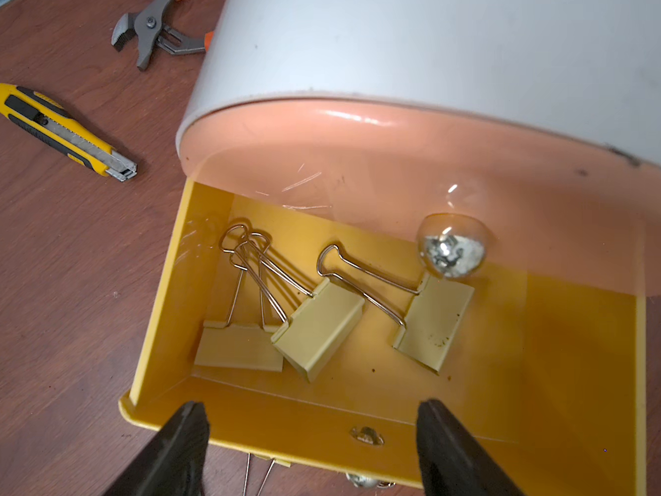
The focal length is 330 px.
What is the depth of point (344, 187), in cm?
10.0
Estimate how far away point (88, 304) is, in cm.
30.0
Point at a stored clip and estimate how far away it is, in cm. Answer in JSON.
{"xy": [248, 348], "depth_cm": 26.5}
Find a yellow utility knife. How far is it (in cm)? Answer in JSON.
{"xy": [37, 115], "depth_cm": 30.6}
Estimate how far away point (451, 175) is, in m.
0.080
